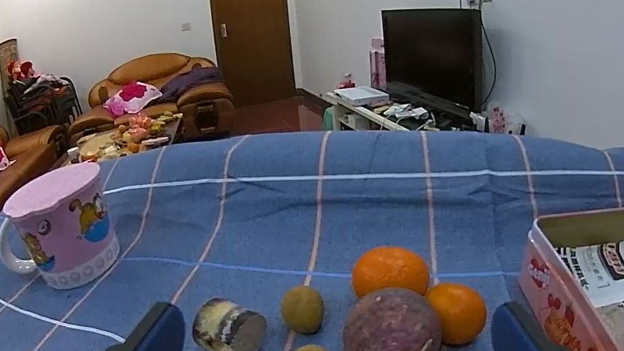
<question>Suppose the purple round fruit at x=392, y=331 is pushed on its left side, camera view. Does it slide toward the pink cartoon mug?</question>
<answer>no</answer>
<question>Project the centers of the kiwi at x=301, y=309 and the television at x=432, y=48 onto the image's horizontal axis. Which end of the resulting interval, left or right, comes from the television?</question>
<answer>right</answer>
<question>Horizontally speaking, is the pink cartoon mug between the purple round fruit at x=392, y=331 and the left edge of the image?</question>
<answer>yes</answer>
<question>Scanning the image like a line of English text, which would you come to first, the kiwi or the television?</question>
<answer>the kiwi</answer>
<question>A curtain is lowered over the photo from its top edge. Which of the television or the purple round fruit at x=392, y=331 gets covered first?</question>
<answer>the television</answer>
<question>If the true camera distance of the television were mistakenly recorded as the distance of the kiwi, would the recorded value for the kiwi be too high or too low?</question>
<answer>too high</answer>
